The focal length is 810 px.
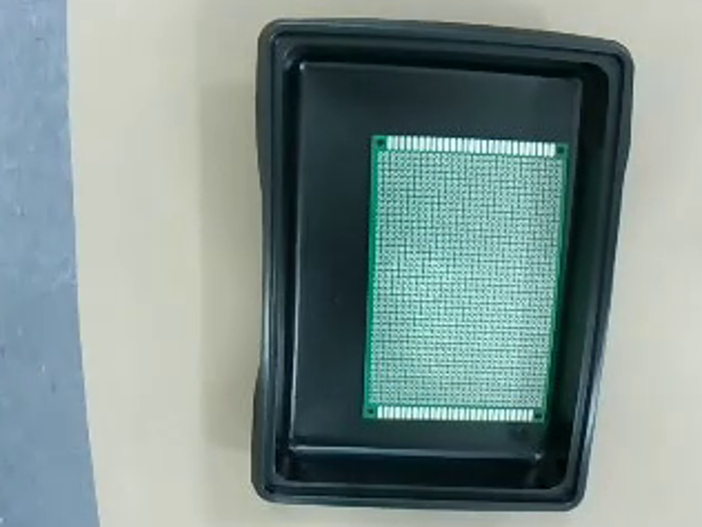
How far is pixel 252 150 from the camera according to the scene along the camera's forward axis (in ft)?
1.014

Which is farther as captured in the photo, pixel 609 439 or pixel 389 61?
pixel 609 439

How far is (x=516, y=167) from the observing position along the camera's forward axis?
0.318 metres

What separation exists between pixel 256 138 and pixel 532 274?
124 millimetres

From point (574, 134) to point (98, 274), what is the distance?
198mm

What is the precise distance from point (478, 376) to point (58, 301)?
1.051 metres

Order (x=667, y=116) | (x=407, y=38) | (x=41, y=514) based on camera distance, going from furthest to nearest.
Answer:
1. (x=41, y=514)
2. (x=667, y=116)
3. (x=407, y=38)

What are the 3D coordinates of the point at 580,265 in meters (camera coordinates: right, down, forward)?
(0.091, 0.000, 0.310)

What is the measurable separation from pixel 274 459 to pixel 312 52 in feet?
0.507

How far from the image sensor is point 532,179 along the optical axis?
31.9 cm

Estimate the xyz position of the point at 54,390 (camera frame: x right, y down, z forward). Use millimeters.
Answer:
(-494, 206, 1269)

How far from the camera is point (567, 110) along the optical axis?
0.312 metres

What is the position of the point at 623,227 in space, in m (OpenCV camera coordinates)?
(0.115, -0.017, 0.330)

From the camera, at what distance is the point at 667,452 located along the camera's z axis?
35.1 cm

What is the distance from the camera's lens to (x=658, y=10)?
1.037 ft

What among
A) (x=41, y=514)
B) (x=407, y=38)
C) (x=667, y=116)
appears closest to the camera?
(x=407, y=38)

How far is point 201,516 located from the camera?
1.092 feet

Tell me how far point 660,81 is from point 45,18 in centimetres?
107.2

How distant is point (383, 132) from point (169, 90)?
8.3 cm

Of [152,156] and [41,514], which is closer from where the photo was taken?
[152,156]

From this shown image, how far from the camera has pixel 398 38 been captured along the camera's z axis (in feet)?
0.909

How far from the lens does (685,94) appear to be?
0.323 m

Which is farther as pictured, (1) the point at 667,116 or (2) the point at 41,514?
(2) the point at 41,514
